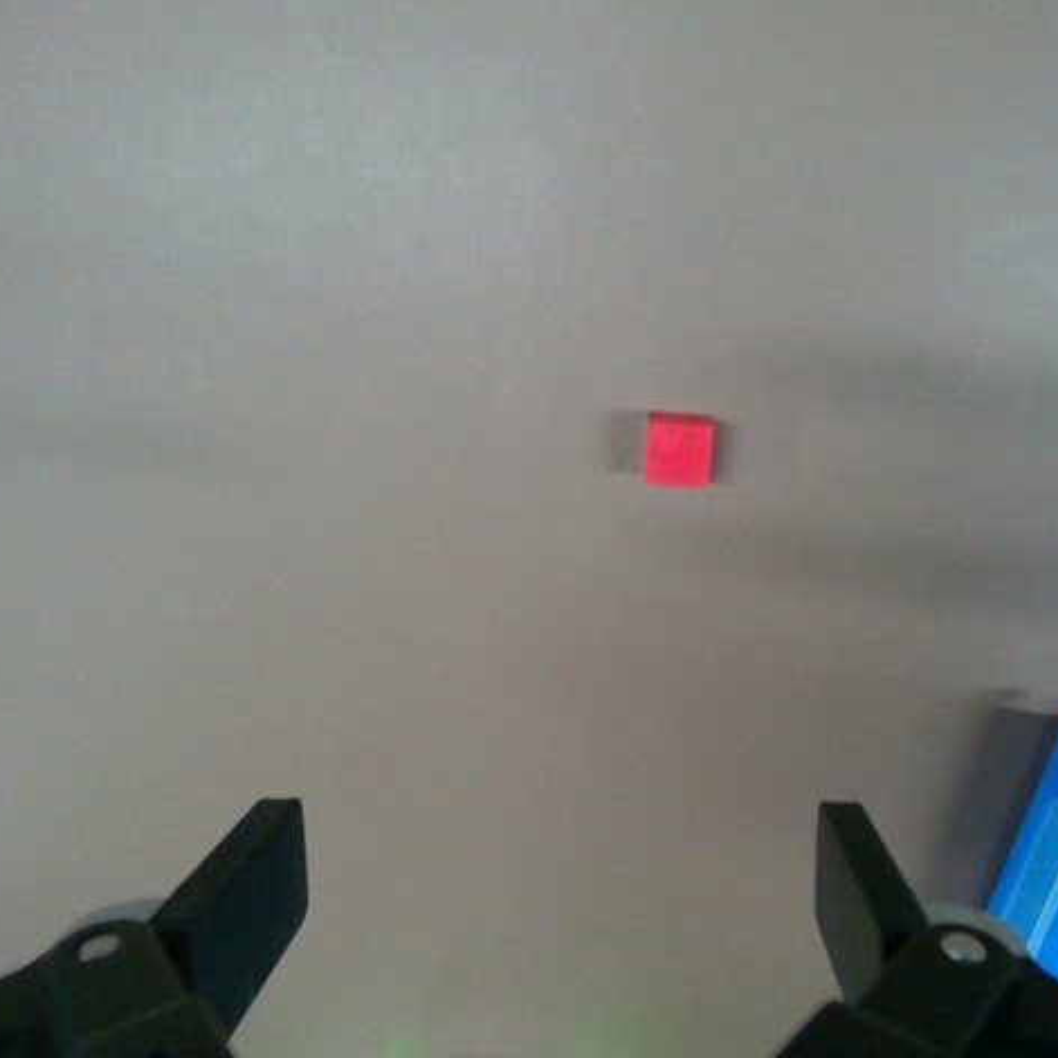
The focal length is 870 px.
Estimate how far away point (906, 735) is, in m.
0.537
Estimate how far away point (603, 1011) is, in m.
0.611
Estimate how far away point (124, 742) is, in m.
0.568
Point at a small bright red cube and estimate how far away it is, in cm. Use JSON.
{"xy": [679, 439], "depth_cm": 46.8}
